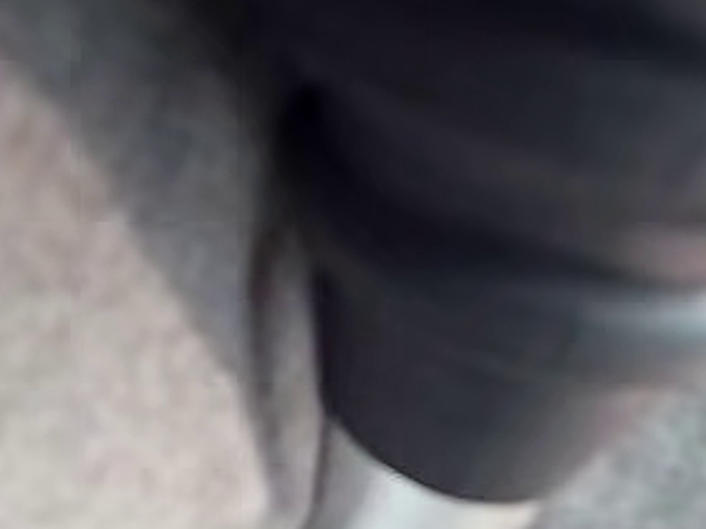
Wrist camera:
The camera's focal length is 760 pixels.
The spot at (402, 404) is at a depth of 68 mm.
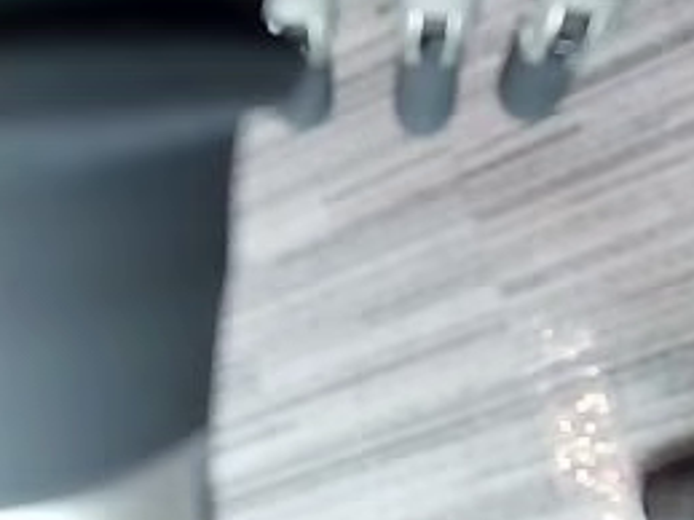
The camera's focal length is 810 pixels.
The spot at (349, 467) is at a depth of 654 mm.
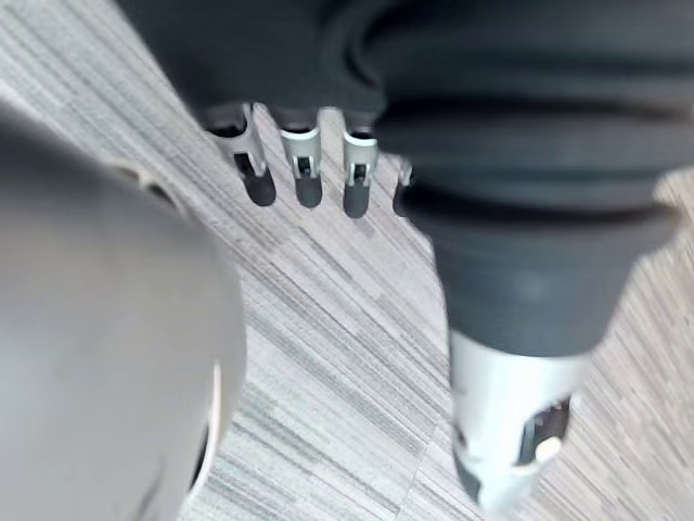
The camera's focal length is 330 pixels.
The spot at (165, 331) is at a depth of 108 mm.
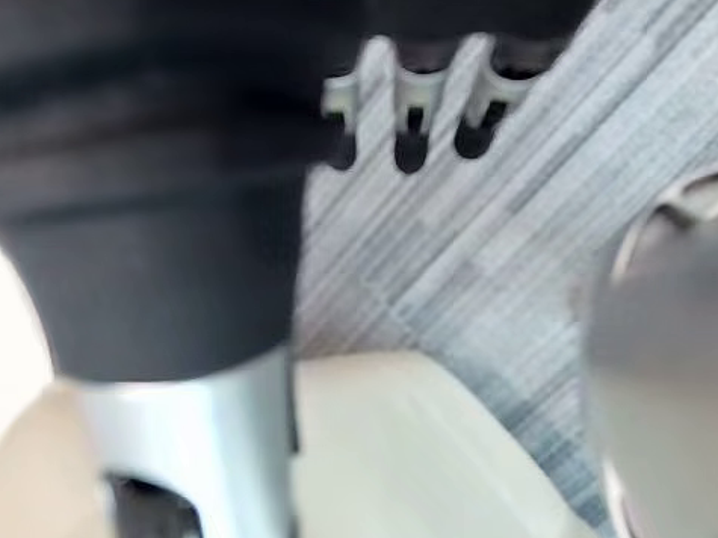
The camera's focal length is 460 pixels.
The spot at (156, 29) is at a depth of 40 mm.
